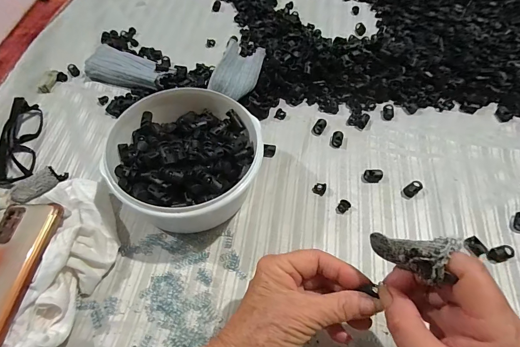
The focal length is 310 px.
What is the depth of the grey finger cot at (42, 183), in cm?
37.0
